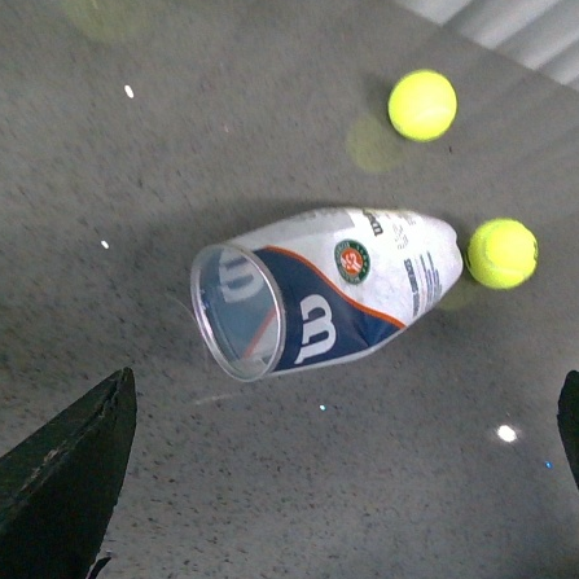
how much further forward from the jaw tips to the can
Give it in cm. 16.3 centimetres
